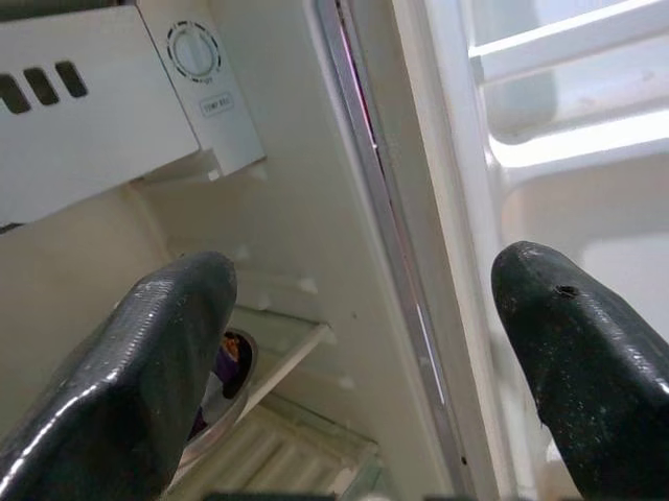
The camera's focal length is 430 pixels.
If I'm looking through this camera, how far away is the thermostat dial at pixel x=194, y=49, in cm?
30.0

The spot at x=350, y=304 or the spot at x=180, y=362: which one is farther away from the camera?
spot at x=350, y=304

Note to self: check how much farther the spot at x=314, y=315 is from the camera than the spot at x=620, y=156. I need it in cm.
25.1

